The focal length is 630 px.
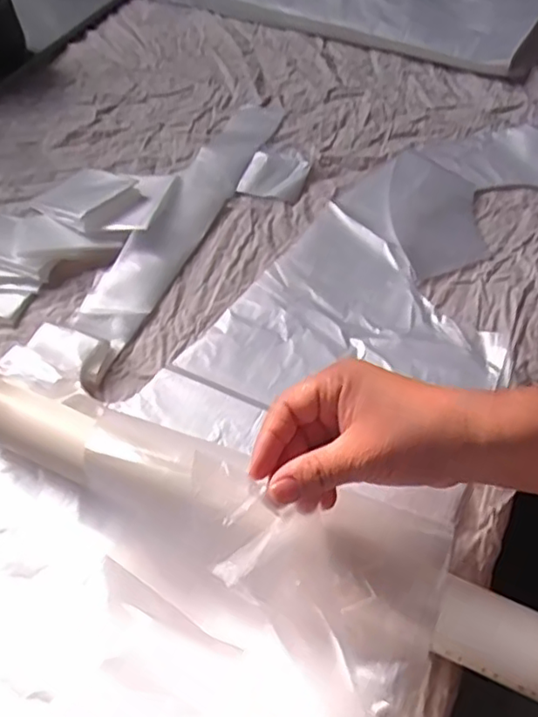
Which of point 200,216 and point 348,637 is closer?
point 348,637

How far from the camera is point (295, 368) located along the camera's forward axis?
444mm

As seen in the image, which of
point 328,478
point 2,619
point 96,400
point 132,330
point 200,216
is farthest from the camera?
point 200,216

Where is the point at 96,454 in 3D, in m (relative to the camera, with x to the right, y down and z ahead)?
(-0.102, 0.057, 0.370)

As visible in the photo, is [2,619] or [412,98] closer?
[2,619]

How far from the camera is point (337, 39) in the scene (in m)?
0.697

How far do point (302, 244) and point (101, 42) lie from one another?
1.337 feet

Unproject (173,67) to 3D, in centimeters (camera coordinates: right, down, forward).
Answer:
(-10.4, -31.7, 69.0)

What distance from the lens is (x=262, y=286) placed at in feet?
1.608

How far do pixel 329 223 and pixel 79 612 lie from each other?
0.343m

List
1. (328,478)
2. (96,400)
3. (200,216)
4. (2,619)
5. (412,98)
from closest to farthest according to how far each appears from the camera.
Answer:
(328,478) → (2,619) → (96,400) → (200,216) → (412,98)

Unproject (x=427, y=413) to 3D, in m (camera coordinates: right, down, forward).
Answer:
(0.075, 0.026, 0.294)

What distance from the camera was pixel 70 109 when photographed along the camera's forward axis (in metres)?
0.652

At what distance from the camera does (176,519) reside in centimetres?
35.7

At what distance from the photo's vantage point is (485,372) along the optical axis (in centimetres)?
41.9

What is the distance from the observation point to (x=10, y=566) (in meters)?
0.370

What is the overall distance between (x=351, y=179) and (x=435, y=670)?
401 mm

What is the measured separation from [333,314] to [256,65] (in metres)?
0.357

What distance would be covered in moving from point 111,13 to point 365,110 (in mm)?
370

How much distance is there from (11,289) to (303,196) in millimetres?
254

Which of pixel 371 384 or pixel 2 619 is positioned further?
pixel 2 619

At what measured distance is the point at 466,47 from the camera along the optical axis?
0.648m

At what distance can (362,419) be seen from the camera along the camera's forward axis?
0.299 m
